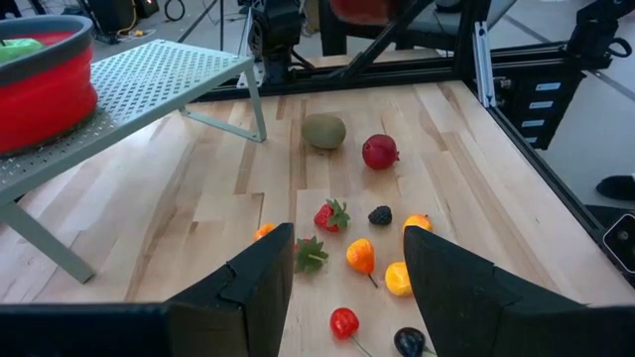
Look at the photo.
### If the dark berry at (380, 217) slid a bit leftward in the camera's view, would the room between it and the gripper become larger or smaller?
smaller

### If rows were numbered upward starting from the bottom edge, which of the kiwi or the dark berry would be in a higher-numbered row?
the kiwi

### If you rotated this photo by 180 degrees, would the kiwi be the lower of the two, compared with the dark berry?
yes

